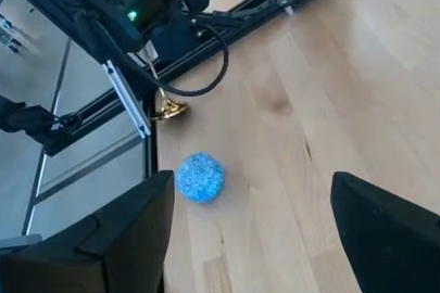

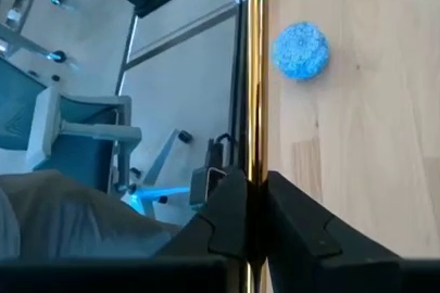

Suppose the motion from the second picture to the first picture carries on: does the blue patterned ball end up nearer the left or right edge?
left
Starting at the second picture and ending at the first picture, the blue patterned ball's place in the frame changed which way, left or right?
left
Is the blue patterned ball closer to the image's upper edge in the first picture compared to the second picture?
no
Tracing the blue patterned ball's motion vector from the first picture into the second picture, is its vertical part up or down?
up
